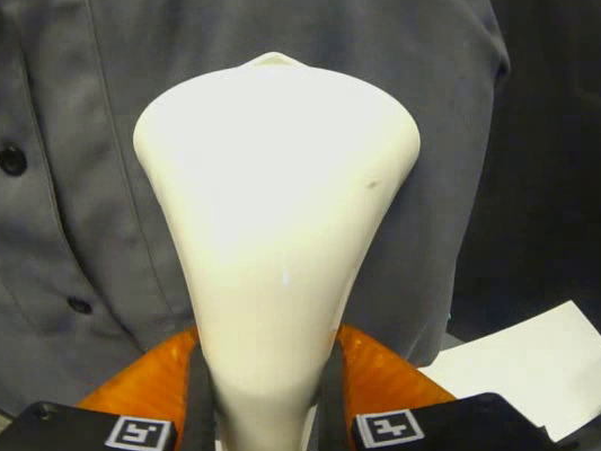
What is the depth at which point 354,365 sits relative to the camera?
0.119 meters

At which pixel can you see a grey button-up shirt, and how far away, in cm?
(212, 2), 11.5 cm

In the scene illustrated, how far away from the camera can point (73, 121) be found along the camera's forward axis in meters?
0.124

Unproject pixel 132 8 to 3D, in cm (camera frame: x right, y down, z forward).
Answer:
(-6.5, -9.5, 10.6)

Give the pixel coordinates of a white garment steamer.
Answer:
(273, 204)

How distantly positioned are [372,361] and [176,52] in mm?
155

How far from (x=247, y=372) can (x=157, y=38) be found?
0.146 meters

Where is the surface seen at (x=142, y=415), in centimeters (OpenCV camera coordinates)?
(-4.2, 6.5, 8.2)

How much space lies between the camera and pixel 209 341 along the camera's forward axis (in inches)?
4.68

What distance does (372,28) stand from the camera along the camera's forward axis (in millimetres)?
134

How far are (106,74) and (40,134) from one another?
0.146 feet

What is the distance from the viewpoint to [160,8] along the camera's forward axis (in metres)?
0.110

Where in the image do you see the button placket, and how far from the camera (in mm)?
[12, 158], 125 mm

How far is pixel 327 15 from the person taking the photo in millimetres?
128

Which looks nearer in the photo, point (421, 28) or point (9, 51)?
point (9, 51)

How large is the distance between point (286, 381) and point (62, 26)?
0.581ft

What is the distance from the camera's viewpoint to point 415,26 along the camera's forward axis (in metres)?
0.137

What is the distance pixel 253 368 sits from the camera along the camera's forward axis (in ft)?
0.363
